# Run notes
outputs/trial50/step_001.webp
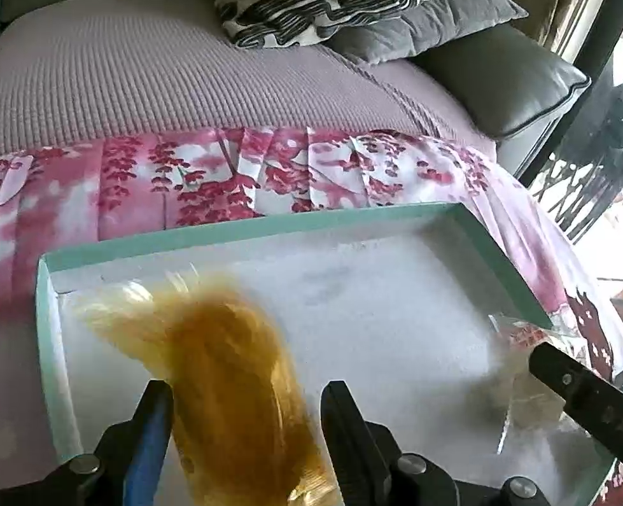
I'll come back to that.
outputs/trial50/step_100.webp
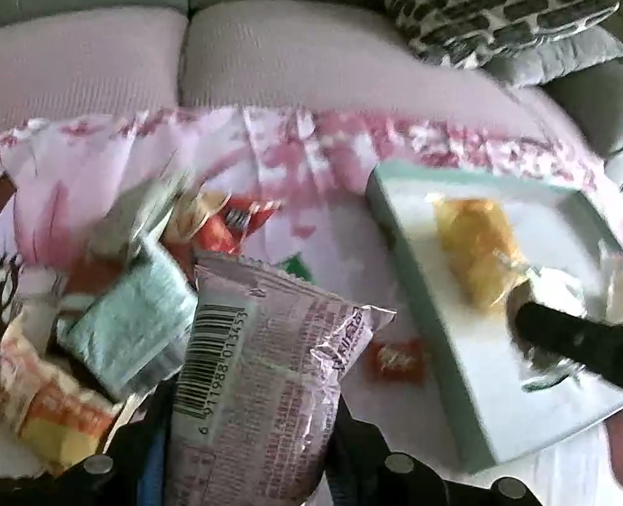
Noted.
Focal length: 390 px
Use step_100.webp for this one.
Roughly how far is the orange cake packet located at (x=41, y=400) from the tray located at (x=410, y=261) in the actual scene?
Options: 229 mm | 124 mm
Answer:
229 mm
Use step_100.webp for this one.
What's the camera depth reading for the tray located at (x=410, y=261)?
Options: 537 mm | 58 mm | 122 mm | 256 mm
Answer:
256 mm
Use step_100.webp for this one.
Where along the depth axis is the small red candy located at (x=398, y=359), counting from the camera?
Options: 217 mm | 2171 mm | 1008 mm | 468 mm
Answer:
217 mm
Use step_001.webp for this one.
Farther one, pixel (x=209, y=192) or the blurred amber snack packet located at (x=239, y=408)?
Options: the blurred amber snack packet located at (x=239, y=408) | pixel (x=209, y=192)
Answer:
pixel (x=209, y=192)
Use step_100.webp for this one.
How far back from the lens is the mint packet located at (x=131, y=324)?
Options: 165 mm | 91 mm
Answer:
165 mm
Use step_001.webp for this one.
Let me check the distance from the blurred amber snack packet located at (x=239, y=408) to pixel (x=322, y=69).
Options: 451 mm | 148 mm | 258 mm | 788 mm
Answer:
451 mm
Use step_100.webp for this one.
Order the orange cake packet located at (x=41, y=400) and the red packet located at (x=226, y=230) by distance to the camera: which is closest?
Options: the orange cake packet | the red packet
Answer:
the orange cake packet
